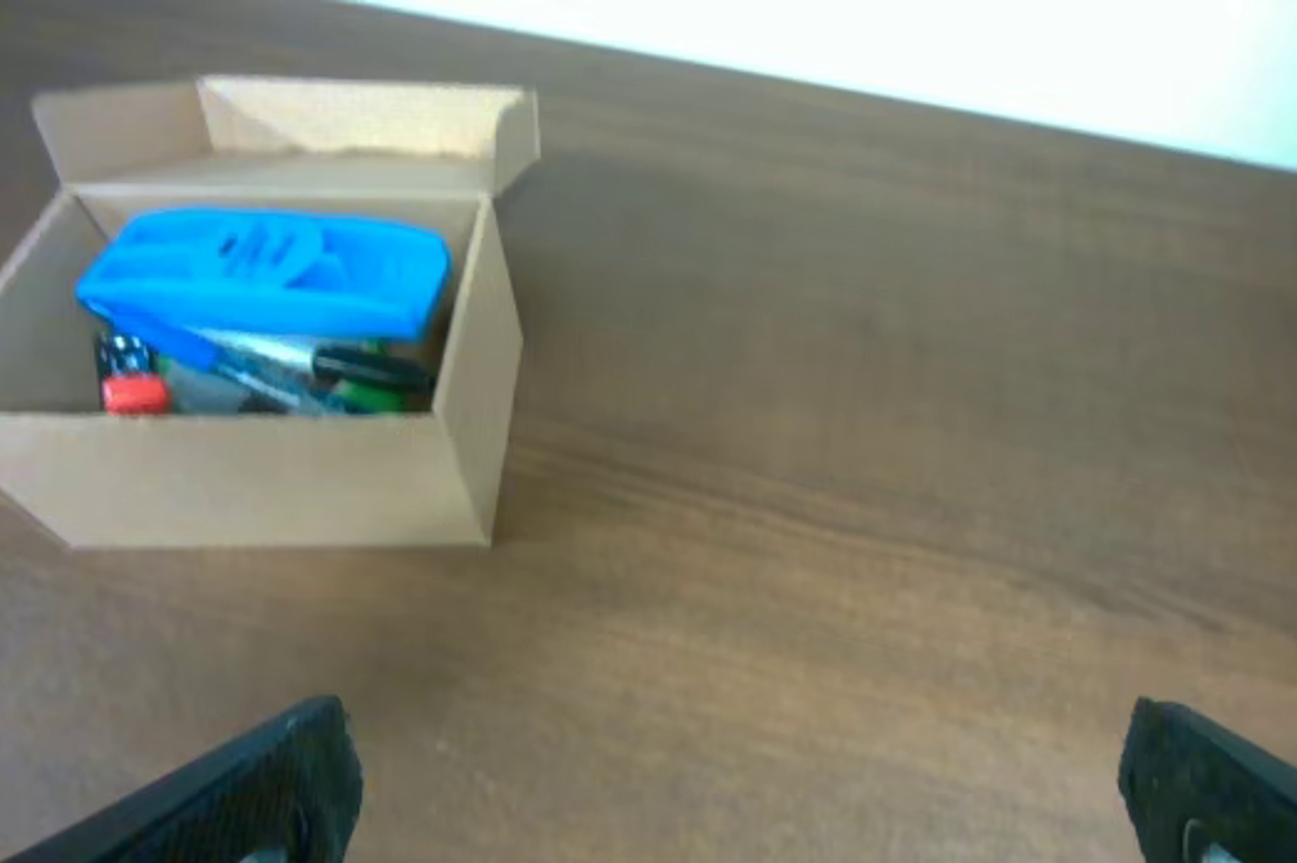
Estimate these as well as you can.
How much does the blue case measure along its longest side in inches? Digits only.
5.7

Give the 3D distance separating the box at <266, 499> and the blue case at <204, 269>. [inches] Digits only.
4.0

